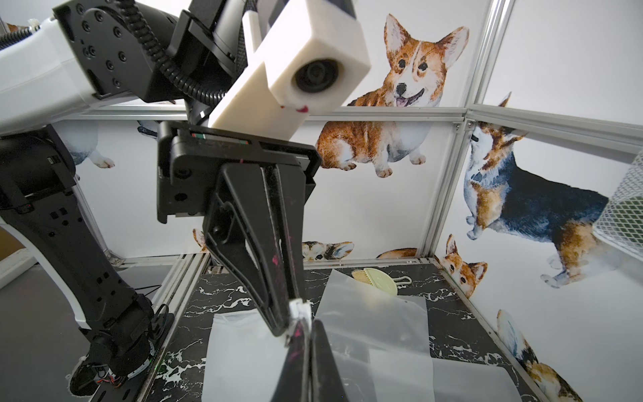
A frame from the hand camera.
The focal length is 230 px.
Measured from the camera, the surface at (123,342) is 37.1 cm away.
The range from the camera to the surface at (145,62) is 14.6 cm.
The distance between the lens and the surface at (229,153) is 11.1 cm.
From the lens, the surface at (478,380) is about 41.6 cm away.
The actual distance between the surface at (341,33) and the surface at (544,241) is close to 56.4 cm.
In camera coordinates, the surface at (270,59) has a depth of 7.9 cm.
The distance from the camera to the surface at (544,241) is 42.0 cm.
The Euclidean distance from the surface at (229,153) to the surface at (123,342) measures 44.4 cm.
